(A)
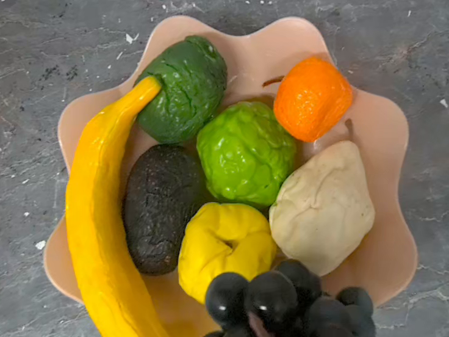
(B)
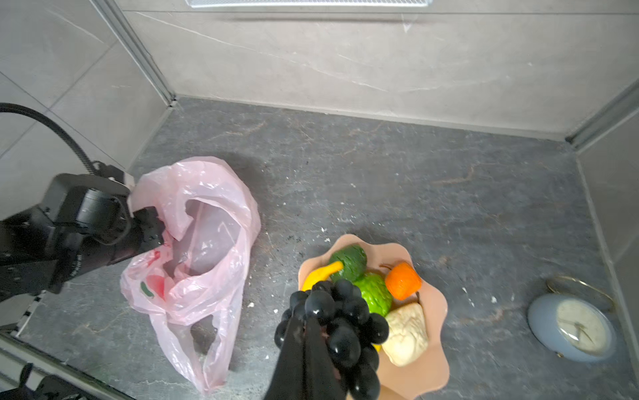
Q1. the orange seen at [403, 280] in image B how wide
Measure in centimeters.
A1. 5.2 centimetres

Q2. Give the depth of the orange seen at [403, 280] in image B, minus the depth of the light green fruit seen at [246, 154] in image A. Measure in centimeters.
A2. 8.3 centimetres

